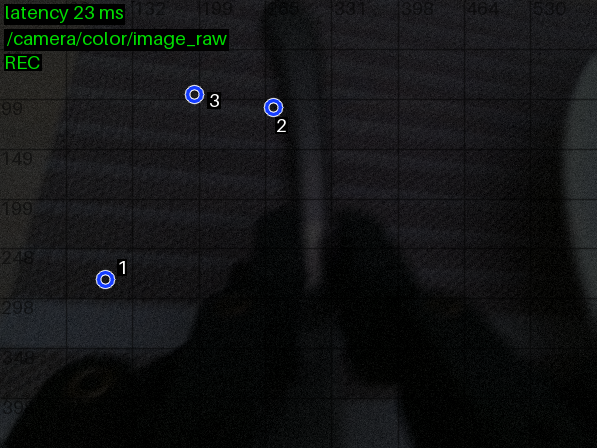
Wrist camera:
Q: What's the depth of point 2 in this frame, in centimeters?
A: It's 13.4 centimetres away.
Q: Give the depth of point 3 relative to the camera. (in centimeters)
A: Close to 12.9 centimetres.
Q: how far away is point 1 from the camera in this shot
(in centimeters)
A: 10.1 centimetres or so.
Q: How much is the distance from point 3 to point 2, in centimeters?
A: Roughly 2.6 centimetres.
